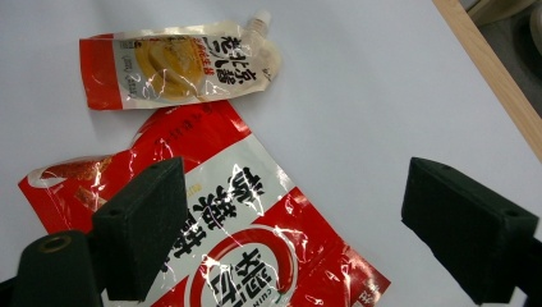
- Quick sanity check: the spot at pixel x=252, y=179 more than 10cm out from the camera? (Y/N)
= Y
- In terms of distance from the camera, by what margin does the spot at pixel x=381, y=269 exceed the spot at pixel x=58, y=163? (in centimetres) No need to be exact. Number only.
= 4
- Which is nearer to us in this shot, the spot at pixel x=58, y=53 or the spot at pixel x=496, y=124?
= spot at pixel x=58, y=53
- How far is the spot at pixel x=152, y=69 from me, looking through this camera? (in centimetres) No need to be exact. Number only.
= 21
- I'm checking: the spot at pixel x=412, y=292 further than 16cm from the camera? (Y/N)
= Y
